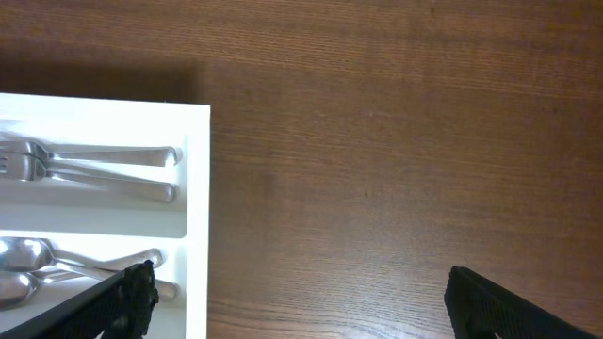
How far does the TCP still need to travel forward to reach the level of the spoon at pixel column 25, row 253, in cm? Use a full sentence.
Counting only the direction the gripper points, the spoon at pixel column 25, row 253 is ahead of the jaw tips by 16.4 centimeters.
Please estimate the fingertips' distance from the fork at pixel column 22, row 168. I need it in cm. Use a full sentence.
The fork at pixel column 22, row 168 sits 33.8 centimeters from the gripper's fingertips.
State the lateral offset of the spoon at pixel column 25, row 253 with respect to the gripper tips. I need it in cm. Use a full sentence.
Laterally, the spoon at pixel column 25, row 253 lies away from the gripper tips by 27.1 centimeters left.
